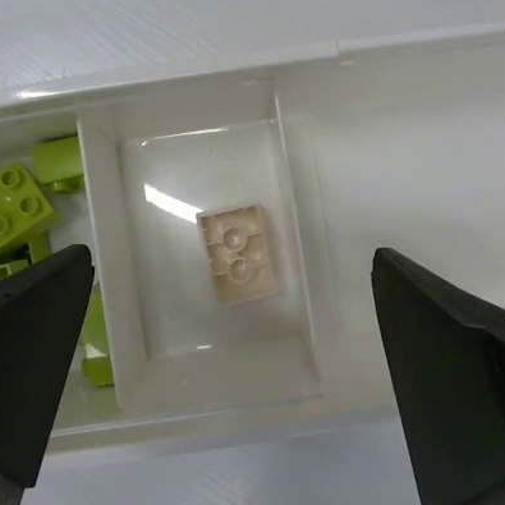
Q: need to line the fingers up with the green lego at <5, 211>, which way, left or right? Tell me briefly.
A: To center on the green lego at <5, 211>, the arm must translate left.
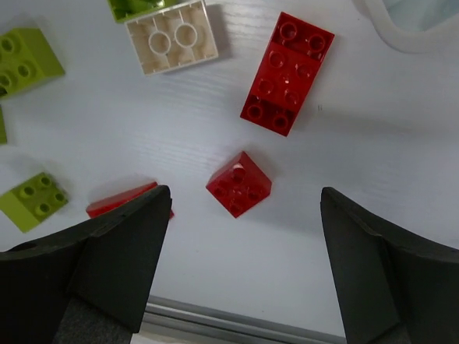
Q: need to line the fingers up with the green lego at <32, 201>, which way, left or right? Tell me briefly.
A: To center on the green lego at <32, 201>, the arm must translate left.
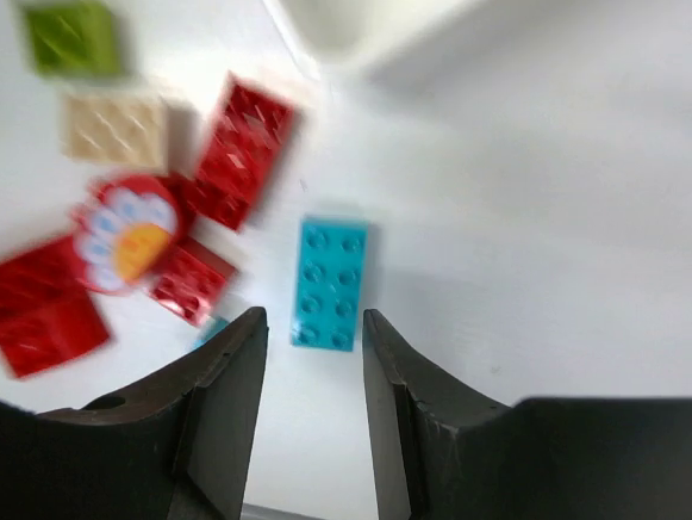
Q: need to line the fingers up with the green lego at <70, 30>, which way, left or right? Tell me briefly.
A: To center on the green lego at <70, 30>, the arm must translate left.
